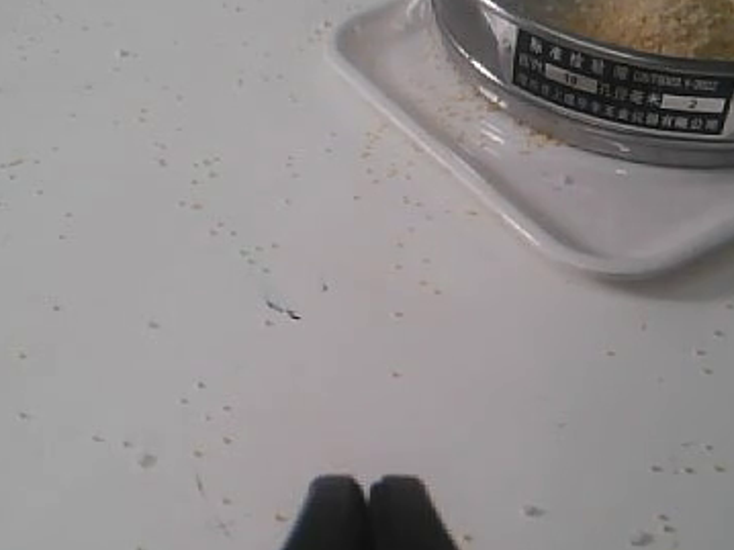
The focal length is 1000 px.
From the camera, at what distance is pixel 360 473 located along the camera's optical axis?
271 mm

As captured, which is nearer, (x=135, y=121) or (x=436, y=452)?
(x=436, y=452)

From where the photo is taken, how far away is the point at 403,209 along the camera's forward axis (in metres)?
0.36

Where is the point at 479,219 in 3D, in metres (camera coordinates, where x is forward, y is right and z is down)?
(0.350, 0.039, -0.019)

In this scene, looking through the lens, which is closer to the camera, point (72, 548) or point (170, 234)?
point (72, 548)

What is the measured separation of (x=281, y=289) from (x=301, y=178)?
0.06 m

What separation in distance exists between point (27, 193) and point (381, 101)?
137 millimetres

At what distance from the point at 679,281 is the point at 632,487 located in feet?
0.28

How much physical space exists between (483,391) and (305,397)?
52mm

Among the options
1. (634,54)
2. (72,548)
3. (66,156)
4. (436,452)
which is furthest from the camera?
(66,156)

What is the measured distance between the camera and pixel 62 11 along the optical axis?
45.7 centimetres

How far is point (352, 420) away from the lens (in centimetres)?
28.5

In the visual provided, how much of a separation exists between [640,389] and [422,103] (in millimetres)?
158

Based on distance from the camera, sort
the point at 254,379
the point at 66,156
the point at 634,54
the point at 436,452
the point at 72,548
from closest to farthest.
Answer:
the point at 72,548 < the point at 436,452 < the point at 254,379 < the point at 634,54 < the point at 66,156

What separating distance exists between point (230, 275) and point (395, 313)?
5.7 centimetres

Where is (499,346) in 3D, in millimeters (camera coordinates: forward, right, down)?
(306, 40, 22)

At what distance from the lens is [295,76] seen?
418 mm

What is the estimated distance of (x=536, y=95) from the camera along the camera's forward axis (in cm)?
36.2

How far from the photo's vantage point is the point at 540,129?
37.4 centimetres

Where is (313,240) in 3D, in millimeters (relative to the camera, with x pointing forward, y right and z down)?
(343, -18, -12)

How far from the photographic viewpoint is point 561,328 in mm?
311

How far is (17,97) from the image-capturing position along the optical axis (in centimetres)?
41.1
